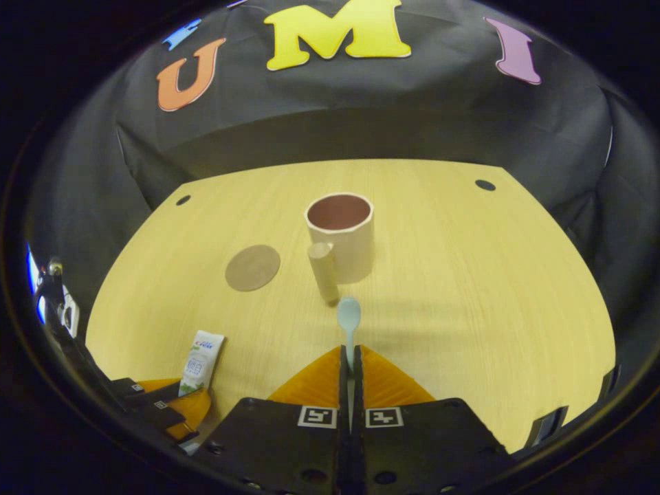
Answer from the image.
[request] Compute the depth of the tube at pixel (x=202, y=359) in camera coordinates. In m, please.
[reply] 0.214
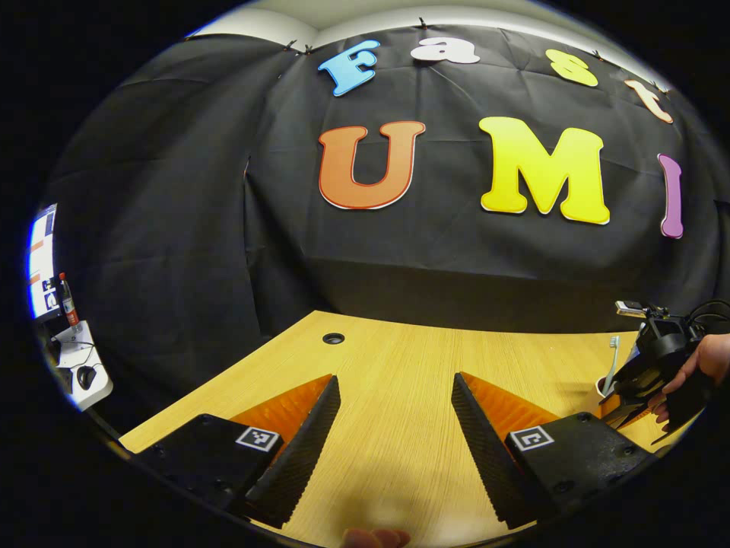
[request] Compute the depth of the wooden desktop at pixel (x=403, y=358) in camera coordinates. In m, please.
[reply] 0.451
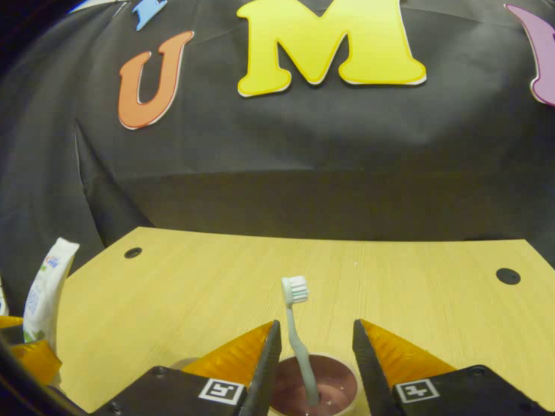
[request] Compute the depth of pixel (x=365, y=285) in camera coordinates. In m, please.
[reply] 0.329
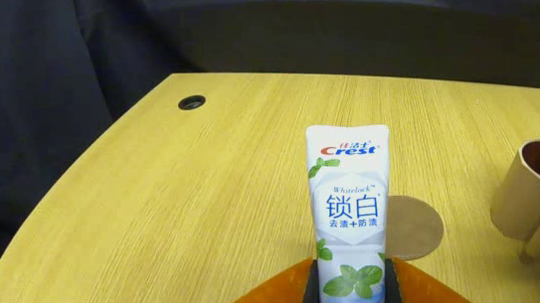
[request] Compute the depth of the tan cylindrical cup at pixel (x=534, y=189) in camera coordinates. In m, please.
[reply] 0.207
